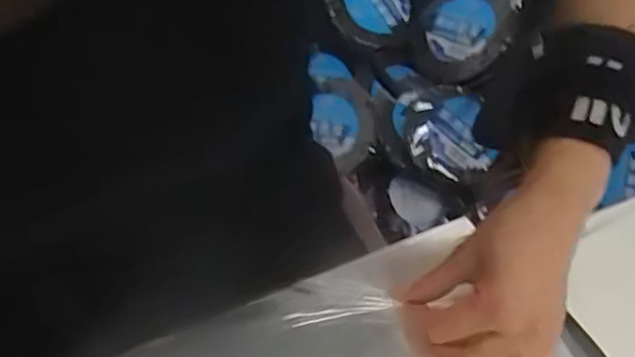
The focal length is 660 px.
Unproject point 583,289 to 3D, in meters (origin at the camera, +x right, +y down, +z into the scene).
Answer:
(0.198, 0.082, 0.461)

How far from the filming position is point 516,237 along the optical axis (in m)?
0.38

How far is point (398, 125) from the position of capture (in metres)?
1.18

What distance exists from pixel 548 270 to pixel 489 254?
4.0 cm

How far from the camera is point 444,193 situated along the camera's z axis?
44.55 inches

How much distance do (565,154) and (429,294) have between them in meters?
0.12

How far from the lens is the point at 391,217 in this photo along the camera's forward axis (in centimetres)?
117.4

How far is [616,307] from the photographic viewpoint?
0.44 meters

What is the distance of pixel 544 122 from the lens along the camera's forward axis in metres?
1.13

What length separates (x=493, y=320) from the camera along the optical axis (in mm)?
361

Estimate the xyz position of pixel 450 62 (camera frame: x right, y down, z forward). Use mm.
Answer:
(252, -212, 1218)

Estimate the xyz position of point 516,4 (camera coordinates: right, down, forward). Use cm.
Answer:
(38.5, -33.0, 125.0)

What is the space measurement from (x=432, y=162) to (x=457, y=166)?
0.151 ft

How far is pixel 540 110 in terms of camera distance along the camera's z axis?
1143mm

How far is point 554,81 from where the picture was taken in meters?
1.15
